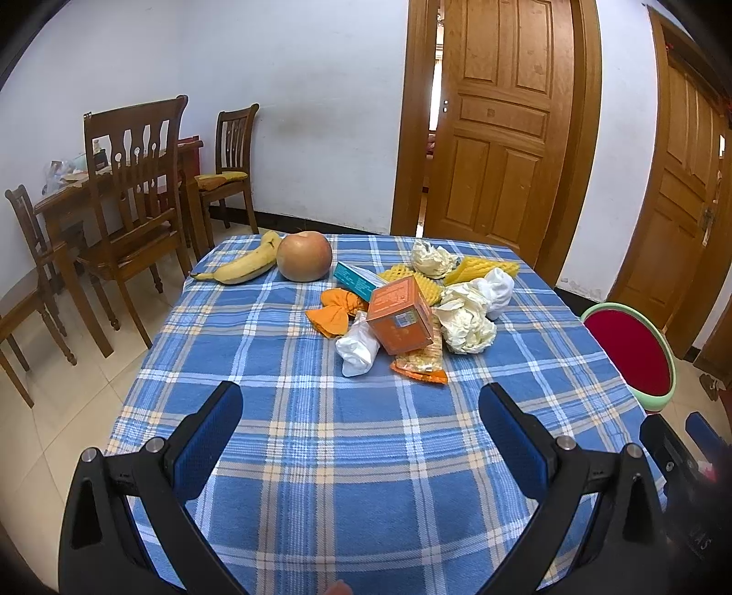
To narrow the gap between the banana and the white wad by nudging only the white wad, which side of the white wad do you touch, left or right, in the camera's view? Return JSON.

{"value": "right"}

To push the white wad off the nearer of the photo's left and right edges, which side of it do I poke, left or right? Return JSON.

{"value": "left"}

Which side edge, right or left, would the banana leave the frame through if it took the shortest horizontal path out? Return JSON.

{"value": "left"}

